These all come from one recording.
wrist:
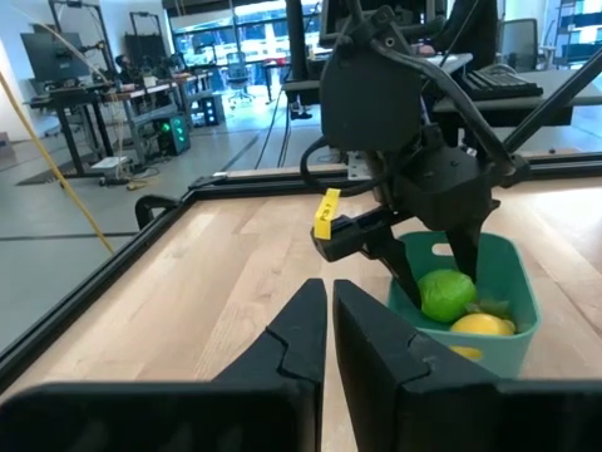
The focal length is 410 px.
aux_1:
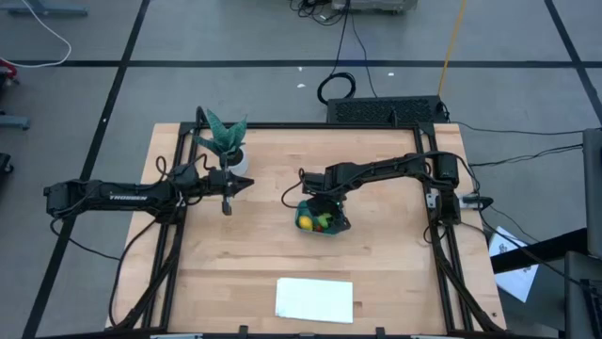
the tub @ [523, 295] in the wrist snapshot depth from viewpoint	30.4 centimetres
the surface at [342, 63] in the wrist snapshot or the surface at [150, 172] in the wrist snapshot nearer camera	The surface at [342, 63] in the wrist snapshot
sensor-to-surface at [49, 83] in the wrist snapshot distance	348.5 centimetres
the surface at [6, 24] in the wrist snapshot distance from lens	412.3 centimetres
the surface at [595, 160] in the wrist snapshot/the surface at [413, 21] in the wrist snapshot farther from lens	The surface at [595, 160] in the wrist snapshot
